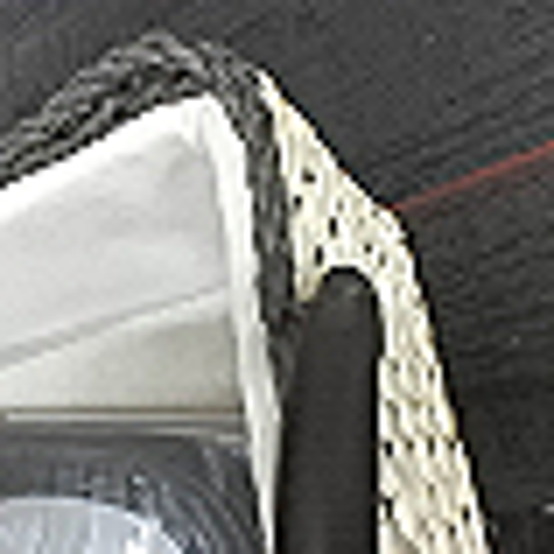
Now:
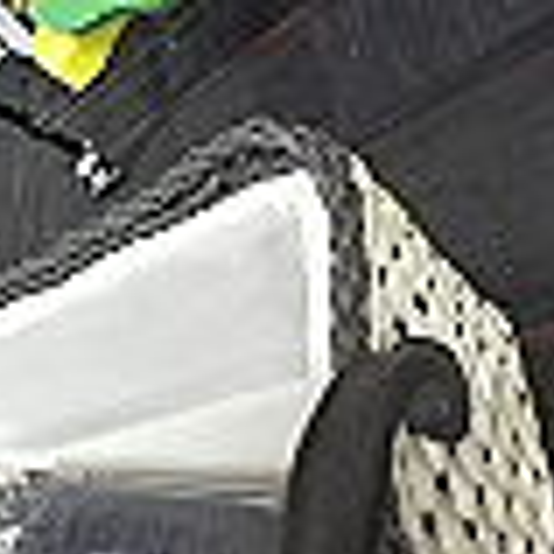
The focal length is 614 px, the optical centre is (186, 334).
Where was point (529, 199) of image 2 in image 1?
[373, 29]
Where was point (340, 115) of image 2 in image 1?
out of view
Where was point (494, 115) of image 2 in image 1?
out of view
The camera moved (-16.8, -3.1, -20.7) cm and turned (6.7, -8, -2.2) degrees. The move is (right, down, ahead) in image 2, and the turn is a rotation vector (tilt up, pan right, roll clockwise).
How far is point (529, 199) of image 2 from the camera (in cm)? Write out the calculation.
Same point in image 1: (373, 29)
Lens distortion: small
Corrected for the turn = (373, 29) rotated by (-6.7, 8, 2.2) degrees = (470, 109)
Shift in y = 109 - 199 = -90 px
Pixels from centre = 109 - 334 = -225 px
Depth = (focal length * move down - pixels from centre * move ahead) / shift = (614 * (-3.1) - (-225) * (-20.7)) / (-90) = (-1903.4 - 4657.5) / (-90) = -6560.9 / (-90) = 72.9 cm
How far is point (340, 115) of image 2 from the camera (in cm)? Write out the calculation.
Same point in image 1: out of view, so can't triangulate
Estimated depth ~ 91.5 cm
